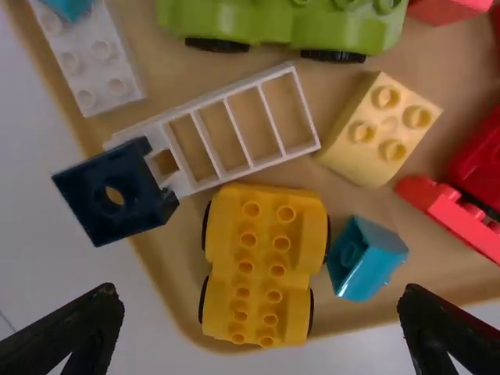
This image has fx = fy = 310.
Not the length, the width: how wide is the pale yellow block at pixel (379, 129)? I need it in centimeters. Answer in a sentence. The estimated width of the pale yellow block at pixel (379, 129) is 3.5 centimeters.
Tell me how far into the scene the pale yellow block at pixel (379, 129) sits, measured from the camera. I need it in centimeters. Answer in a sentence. The range from the camera to the pale yellow block at pixel (379, 129) is 13.0 centimeters.
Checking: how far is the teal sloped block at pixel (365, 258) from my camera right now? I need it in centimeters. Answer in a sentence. The range from the camera to the teal sloped block at pixel (365, 258) is 14.7 centimeters.
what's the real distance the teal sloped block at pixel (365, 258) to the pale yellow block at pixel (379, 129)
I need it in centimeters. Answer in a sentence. The Euclidean distance from the teal sloped block at pixel (365, 258) to the pale yellow block at pixel (379, 129) measures 6.1 centimeters.
